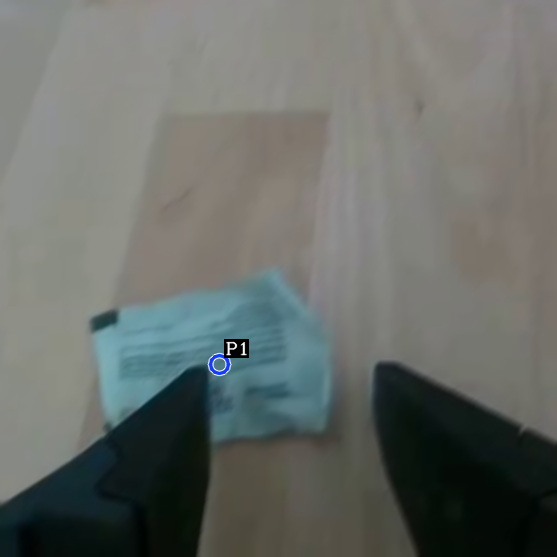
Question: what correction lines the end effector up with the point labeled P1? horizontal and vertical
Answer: Left: 1.4 cm, up: 0.4 cm.

